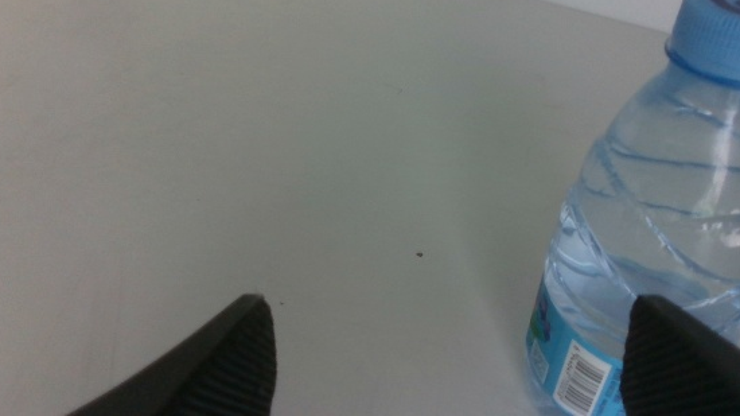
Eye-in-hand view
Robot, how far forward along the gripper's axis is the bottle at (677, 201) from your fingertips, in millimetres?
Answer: 47mm
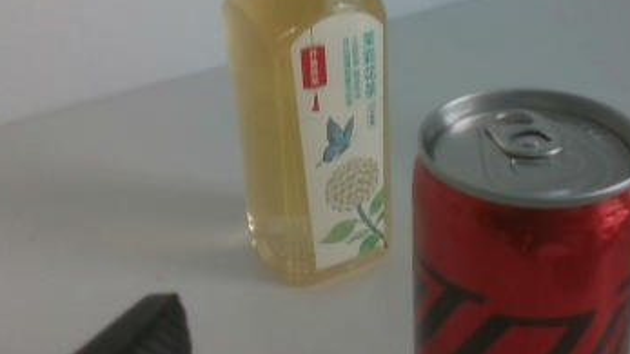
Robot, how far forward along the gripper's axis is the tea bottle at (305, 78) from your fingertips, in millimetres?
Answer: 216mm
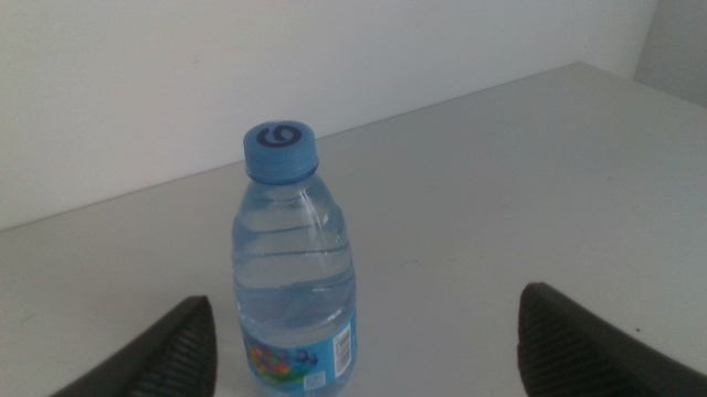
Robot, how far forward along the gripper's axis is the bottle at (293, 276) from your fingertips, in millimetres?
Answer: 98mm
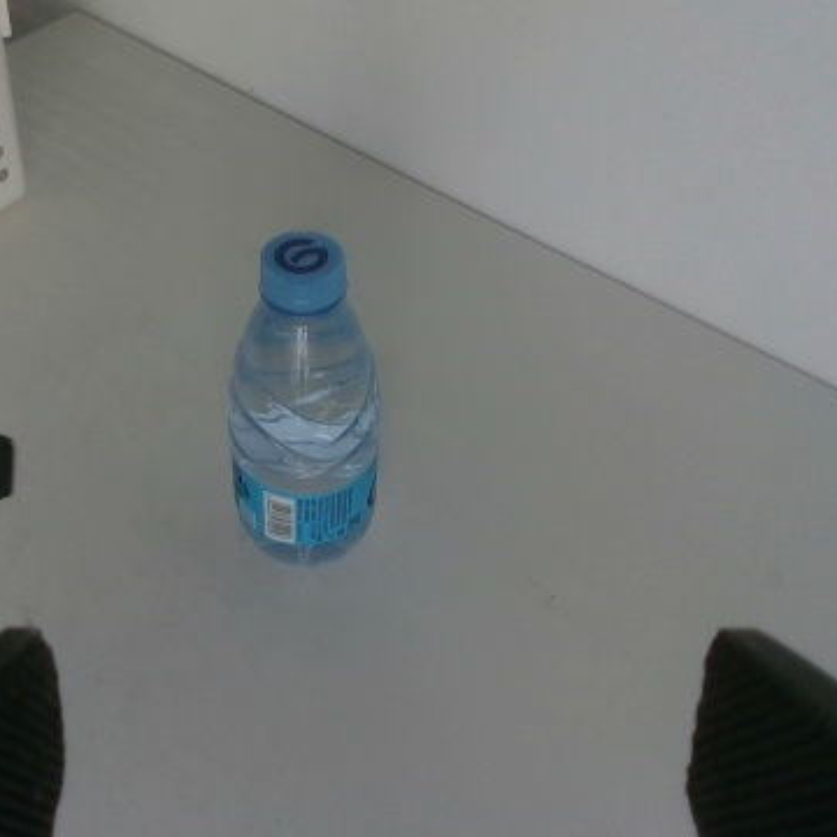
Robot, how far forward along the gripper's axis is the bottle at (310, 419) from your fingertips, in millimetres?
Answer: 282mm
